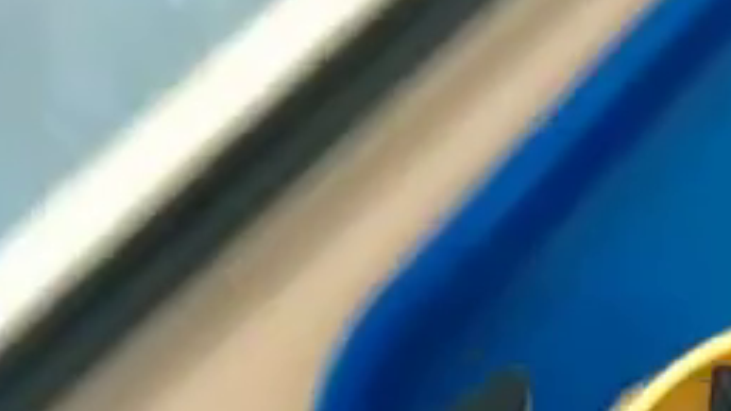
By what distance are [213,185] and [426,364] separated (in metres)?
0.094

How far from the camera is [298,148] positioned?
32.4 cm

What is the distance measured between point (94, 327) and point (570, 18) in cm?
19.4

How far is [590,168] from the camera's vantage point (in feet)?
0.944

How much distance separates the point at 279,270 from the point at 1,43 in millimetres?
1287

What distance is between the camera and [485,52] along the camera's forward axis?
1.063ft

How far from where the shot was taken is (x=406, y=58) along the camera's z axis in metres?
0.322

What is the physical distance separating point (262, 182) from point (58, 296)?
76mm

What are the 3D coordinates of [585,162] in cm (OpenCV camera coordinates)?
(6.9, -1.3, 28.3)

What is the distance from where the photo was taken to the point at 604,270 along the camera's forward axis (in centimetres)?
29.4

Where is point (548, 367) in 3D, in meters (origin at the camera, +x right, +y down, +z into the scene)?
(0.060, 0.053, 0.292)

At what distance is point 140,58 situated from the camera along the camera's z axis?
56.83 inches

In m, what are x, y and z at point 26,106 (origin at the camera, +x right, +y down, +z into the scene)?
(-0.484, -0.143, 1.462)

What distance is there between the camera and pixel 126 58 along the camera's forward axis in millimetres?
1447

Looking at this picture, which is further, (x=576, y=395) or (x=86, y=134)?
(x=86, y=134)

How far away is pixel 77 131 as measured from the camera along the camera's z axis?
1.443m

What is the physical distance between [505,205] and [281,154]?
0.089m

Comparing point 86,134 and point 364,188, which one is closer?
point 364,188

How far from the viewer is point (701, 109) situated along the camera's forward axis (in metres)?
0.297

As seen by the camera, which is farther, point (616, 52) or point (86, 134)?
point (86, 134)

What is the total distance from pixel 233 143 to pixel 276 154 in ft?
0.047
